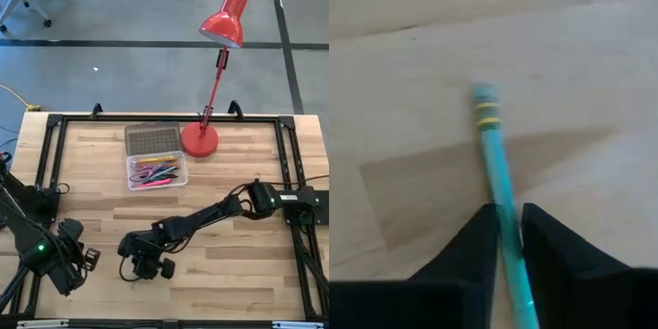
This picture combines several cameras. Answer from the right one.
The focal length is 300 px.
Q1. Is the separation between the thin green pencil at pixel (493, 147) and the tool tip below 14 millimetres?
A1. no

